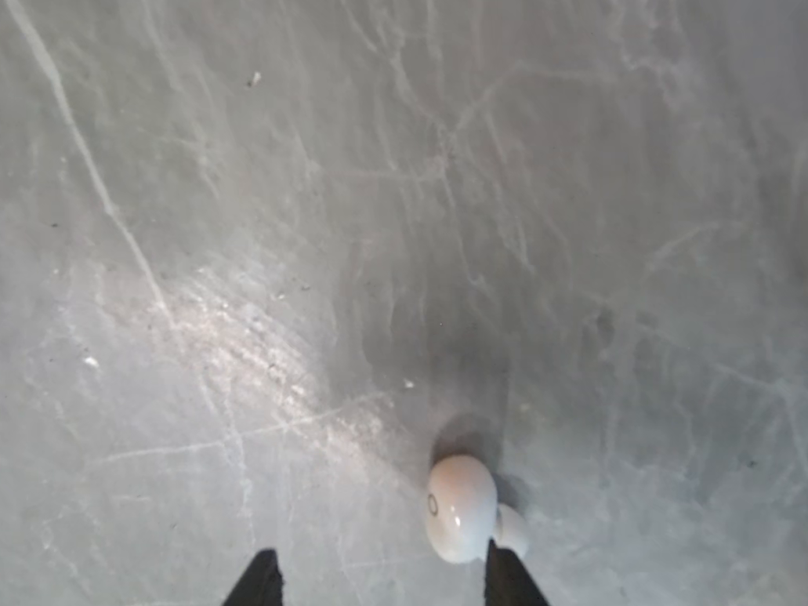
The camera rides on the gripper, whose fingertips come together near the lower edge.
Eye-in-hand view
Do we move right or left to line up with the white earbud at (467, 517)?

Right

